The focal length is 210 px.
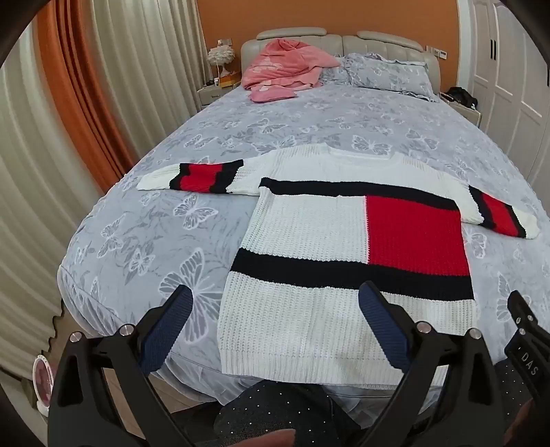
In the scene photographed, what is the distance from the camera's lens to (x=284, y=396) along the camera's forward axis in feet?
0.617

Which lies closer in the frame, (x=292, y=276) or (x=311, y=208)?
(x=292, y=276)

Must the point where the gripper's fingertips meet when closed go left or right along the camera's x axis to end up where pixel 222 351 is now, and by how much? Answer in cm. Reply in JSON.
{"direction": "left", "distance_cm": 7.0}

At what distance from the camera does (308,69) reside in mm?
1166

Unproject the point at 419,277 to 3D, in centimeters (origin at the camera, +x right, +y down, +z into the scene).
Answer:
(23.5, 8.7, 27.5)

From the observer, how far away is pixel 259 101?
3.153ft

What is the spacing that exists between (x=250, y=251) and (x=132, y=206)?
403 mm

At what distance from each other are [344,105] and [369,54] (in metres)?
0.928

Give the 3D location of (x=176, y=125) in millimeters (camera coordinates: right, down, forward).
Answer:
(-854, -867, 1587)

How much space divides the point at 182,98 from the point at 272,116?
129.9cm

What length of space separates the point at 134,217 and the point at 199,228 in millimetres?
222

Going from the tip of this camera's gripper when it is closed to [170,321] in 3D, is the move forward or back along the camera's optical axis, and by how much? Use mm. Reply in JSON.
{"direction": "back", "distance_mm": 48}

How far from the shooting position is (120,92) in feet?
3.161

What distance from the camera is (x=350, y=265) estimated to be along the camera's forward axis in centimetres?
31.0

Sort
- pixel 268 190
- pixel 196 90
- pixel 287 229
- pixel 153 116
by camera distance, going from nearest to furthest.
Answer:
1. pixel 287 229
2. pixel 268 190
3. pixel 153 116
4. pixel 196 90

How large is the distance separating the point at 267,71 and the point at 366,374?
63.08 inches

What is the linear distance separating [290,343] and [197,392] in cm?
23.1

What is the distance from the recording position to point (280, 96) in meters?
0.971

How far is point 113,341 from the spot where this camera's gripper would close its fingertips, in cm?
9.8

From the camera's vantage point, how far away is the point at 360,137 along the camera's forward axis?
606 mm

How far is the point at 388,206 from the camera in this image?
383mm

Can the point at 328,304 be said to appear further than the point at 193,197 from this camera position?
No

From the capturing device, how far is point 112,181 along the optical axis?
41.66 inches

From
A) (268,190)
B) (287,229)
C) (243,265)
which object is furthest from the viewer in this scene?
(268,190)

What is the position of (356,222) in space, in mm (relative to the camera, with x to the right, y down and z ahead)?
(154, -2, 373)

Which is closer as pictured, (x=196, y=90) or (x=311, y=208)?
(x=311, y=208)

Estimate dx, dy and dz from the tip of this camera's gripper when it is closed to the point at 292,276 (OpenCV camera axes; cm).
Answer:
(2.9, 4.6, 18.3)
